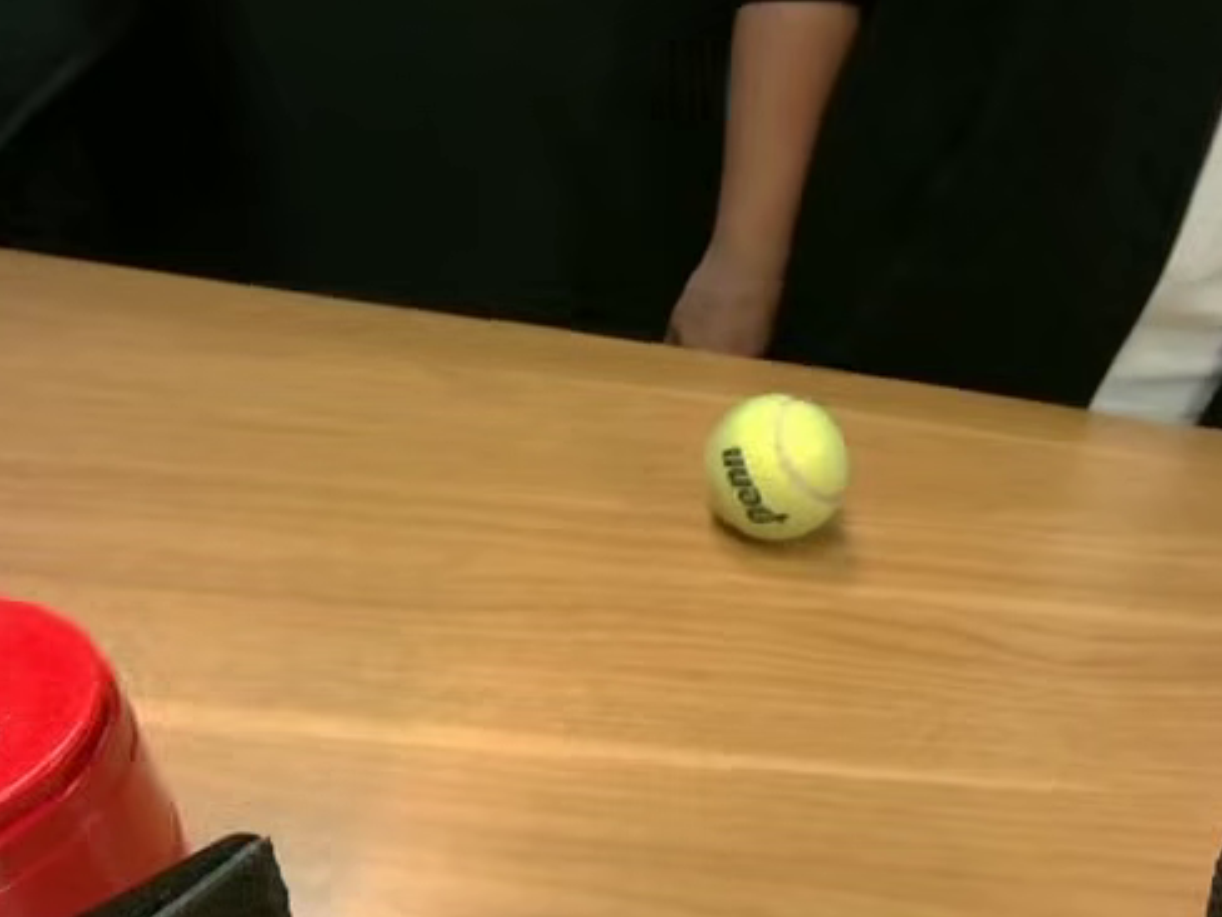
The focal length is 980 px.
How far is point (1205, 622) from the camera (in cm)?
45.9
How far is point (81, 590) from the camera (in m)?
0.336
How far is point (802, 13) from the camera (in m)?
0.585
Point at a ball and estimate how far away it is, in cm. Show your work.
Location: (780, 462)
Edges: (776, 394), (776, 542)
Size in pixels = 542 − 394 = 148 px
True size ≈ 6.4 cm
Depth = focal length × true size / size in pixels = 980 × 6.4 / 148 = 42.4 cm
